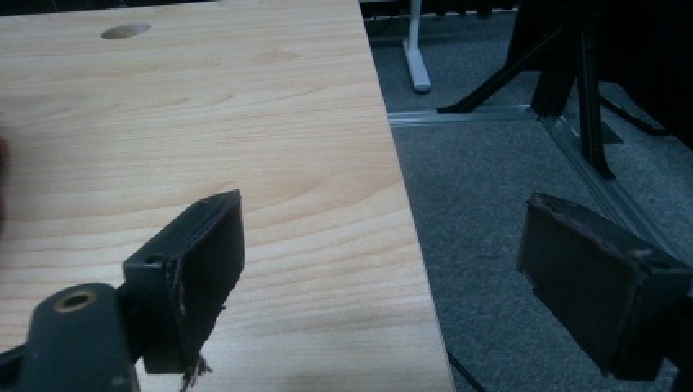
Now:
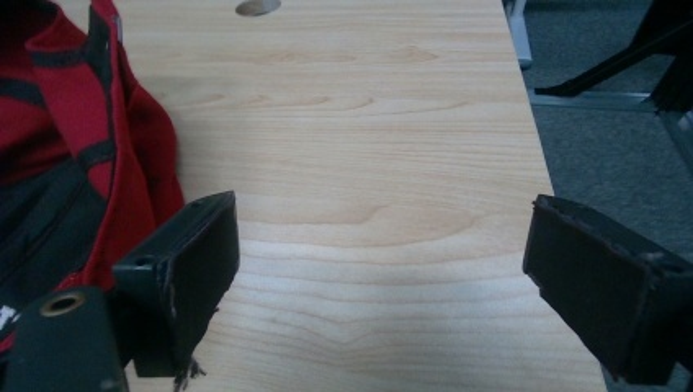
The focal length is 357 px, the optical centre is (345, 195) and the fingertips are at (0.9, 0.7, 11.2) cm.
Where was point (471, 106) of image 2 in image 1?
[325, 90]
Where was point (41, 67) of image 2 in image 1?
out of view
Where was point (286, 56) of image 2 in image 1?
[149, 68]
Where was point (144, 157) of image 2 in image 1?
out of view
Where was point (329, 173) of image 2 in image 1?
[177, 162]
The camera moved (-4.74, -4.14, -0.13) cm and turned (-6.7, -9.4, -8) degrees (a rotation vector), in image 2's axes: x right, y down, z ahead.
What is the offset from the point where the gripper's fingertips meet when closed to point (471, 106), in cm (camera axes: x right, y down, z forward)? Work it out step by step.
Match in image 1: (325, 90)
Lens distortion: small
Without the rotation = (325, 90) rotated by (6.7, 9.4, 8) degrees = (403, 44)
Disparity in x = 403 − 471 = -68 px
Pixels from centre = 403 − 345 = 58 px
Depth = (focal length × move right − pixels from centre × move ahead) ÷ disparity = (357 × (-4.74) − 58 × (-0.13)) ÷ (-68) = (-1692.18 − (-7.54)) ÷ (-68) = -1684.64 ÷ (-68) = 24.8 cm
Right of the camera = (x − centre x) × depth ÷ focal length = (471 − 345) × 24.8 ÷ 357 = 8.8 cm
Down from the camera = (y − centre y) × depth ÷ focal length = (106 − 195) × 24.8 ÷ 357 = -6.2 cm
Offset = (right, down, depth) − fingertips = (8.8, -6.2, 24.8) − (0.9, 0.7, 11.2) = (7.9, -6.9, 13.6) cm
If I closed now, would that point be between the fingertips? no
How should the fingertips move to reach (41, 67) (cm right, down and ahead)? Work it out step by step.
Match in image 1: out of view, so can't triangulate
Estimated depth ≈ 19.3 cm
Right of the camera ≈ -16.6 cm
Down from the camera ≈ -7.0 cm
Offset = (right, down, depth) − fingertips = (-16.6, -7.0, 19.3) − (0.9, 0.7, 11.2) = (-17.5, -7.7, 8.1) cm
If I closed now, would that point be between the fingertips? no
